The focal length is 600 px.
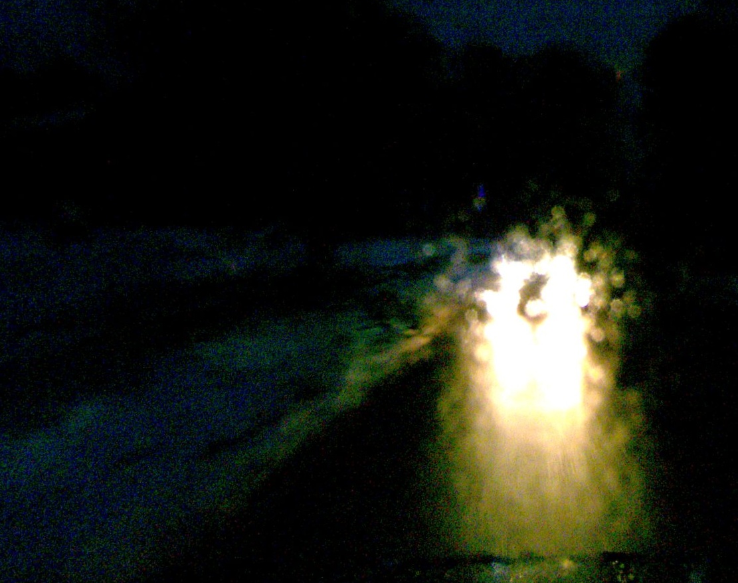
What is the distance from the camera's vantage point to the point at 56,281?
45.1ft

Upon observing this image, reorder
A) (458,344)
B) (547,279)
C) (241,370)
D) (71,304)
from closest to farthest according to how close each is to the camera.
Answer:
(241,370), (458,344), (71,304), (547,279)

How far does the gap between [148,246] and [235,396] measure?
21484 mm

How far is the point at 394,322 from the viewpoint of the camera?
12239 millimetres

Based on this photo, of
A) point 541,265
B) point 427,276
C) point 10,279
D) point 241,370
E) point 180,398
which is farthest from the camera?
point 427,276

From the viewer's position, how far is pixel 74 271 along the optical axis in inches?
618

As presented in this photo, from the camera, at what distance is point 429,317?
13.2m

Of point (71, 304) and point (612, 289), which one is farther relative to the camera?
point (612, 289)

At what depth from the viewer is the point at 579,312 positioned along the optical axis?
14.3 metres

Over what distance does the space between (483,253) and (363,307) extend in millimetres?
19638

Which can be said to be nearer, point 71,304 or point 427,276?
point 71,304

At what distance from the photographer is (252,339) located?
9.26 m

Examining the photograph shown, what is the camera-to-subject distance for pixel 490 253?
32389mm

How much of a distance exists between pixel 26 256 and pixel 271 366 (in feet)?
51.1

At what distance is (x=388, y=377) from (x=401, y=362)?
944 millimetres

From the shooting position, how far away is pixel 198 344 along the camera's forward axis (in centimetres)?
850

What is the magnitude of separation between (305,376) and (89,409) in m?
2.29

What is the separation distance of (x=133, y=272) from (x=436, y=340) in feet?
27.4

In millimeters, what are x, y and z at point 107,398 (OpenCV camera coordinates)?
(-2361, 985, 6474)

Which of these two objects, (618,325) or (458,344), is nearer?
(458,344)

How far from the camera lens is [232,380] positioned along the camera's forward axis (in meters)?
7.36

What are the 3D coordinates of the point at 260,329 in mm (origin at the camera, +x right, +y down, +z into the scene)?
(-1573, 577, 10038)

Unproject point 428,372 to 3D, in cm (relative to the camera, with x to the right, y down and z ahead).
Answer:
(87, 112, 854)
